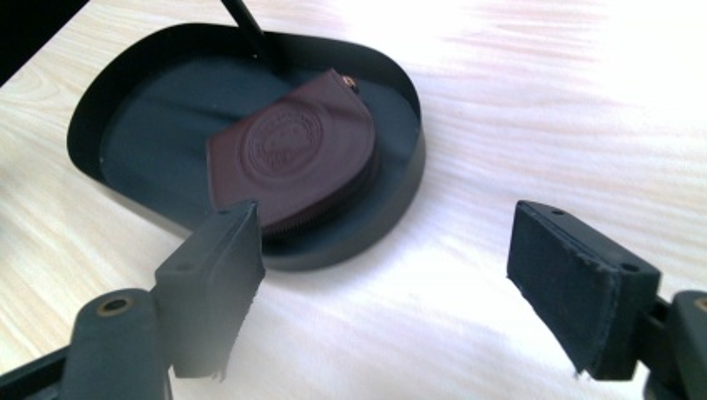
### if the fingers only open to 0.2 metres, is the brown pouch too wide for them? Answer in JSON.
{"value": false}

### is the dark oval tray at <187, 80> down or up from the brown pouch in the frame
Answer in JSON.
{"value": "up"}

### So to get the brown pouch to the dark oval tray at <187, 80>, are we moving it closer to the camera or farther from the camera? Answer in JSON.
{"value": "farther"}

